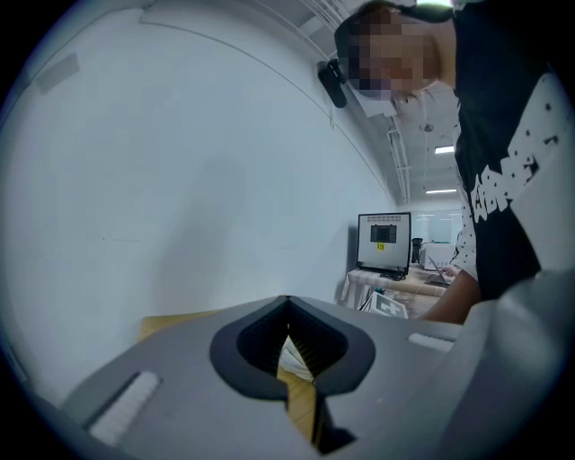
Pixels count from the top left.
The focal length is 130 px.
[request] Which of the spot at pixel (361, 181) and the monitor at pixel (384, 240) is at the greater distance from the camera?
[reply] spot at pixel (361, 181)
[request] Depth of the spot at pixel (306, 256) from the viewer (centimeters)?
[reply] 79.1
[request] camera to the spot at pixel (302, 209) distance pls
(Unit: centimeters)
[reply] 76.2
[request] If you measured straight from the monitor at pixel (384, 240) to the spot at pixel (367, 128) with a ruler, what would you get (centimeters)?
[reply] 274.1
